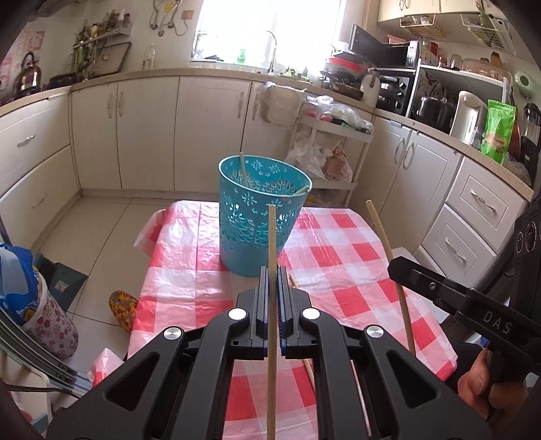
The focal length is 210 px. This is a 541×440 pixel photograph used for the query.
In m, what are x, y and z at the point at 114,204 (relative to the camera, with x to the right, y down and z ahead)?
(-0.958, -0.097, 1.034)

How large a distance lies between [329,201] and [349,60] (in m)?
1.036

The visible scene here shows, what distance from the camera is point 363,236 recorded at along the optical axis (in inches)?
18.78

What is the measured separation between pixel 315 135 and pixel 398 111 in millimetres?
687

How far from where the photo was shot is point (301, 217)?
1.635ft

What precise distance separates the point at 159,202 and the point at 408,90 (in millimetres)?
1700

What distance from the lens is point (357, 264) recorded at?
0.391 m

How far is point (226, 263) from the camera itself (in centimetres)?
32.3

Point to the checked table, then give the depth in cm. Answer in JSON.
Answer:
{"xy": [338, 257], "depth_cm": 40.1}

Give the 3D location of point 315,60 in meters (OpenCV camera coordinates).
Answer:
(0.370, -1.255, 1.258)

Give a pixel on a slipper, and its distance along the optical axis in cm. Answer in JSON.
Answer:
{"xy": [123, 308], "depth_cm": 49.0}

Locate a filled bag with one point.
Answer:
(34,305)

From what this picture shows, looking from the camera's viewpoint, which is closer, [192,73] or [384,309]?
[384,309]

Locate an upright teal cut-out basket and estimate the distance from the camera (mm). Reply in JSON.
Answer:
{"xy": [260, 230], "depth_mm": 261}

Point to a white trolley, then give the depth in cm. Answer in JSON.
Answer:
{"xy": [335, 135], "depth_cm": 86.1}

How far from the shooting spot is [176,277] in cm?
28.5

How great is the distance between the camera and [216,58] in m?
1.159

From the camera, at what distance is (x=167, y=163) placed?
1.041m

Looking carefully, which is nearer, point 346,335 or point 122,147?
point 346,335

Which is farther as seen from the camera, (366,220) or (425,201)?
(366,220)

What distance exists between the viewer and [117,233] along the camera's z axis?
86.5 cm

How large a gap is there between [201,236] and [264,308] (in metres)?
0.315
